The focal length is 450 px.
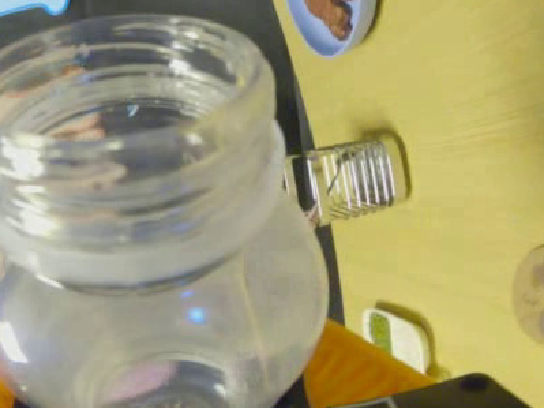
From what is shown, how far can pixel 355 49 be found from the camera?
433 mm

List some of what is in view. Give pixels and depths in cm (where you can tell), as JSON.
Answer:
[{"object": "small ribbed clear cup", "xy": [352, 178]}, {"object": "clear glass bottle", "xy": [145, 232]}, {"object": "wooden table", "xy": [486, 137], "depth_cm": 29.7}]

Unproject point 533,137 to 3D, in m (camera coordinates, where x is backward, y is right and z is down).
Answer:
(-0.252, 0.172, -0.038)

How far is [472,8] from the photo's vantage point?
0.265 m

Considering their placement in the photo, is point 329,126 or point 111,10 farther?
point 111,10

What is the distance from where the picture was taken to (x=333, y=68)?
0.490 meters

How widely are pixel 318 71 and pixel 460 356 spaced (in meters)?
0.400

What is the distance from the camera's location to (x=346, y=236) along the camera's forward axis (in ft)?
1.821

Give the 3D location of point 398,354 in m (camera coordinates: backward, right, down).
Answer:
(-0.455, 0.145, 0.191)

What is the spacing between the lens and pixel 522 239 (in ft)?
0.915

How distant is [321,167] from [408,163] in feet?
0.268

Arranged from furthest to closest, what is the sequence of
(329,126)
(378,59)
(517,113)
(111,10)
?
(111,10) > (329,126) > (378,59) > (517,113)

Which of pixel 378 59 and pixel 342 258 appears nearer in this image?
pixel 378 59

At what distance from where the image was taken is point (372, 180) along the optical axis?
0.403 metres

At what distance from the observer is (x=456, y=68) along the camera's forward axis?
0.998 feet

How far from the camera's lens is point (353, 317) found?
568 mm

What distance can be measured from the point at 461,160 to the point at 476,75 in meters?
0.076

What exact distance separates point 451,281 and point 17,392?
14.00 inches
